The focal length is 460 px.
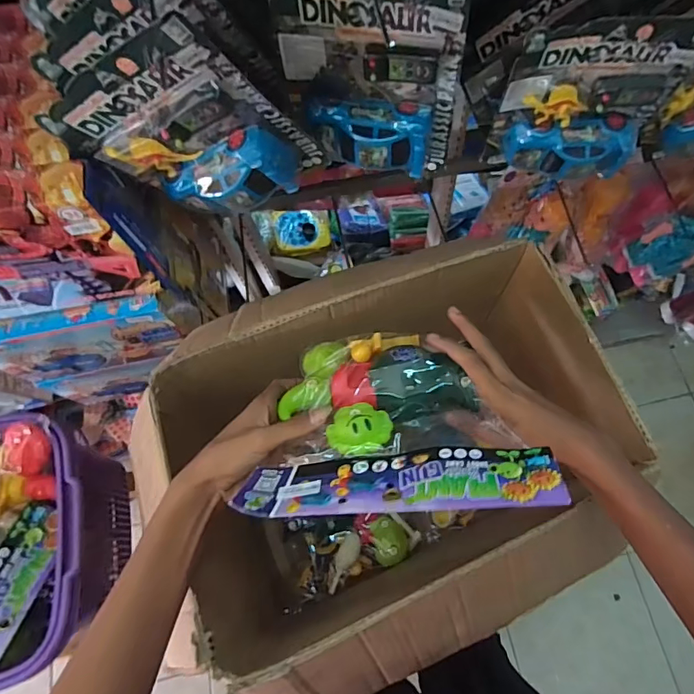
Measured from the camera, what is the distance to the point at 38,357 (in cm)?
75.2

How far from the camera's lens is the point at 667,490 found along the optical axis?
4.778ft

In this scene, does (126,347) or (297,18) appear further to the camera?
(126,347)

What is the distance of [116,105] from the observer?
459mm

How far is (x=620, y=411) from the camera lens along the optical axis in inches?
18.56

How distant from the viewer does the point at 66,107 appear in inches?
18.14

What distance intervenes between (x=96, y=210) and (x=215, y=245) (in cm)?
56.6

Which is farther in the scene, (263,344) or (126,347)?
(126,347)

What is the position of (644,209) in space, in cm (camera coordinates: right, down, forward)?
(71.4, -32.6, 103.6)

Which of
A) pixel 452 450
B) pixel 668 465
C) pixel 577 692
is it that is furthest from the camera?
pixel 668 465

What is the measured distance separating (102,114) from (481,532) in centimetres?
67.0

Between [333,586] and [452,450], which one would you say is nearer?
[452,450]

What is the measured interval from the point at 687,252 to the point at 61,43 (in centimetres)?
117.0

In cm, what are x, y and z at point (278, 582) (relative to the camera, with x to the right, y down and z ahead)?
(-9.3, 34.2, 68.4)

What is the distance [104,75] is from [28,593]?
541 mm

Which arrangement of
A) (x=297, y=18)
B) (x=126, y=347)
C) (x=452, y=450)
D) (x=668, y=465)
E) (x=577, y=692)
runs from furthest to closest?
(x=668, y=465)
(x=577, y=692)
(x=126, y=347)
(x=297, y=18)
(x=452, y=450)

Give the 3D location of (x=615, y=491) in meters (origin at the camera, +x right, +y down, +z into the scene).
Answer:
(0.226, 0.121, 0.364)

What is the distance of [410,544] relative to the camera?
658 millimetres

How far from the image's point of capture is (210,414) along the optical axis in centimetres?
58.4

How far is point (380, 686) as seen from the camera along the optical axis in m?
0.475

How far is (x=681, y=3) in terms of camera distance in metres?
0.493

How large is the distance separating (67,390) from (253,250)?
49.1 centimetres

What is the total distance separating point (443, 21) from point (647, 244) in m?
0.850
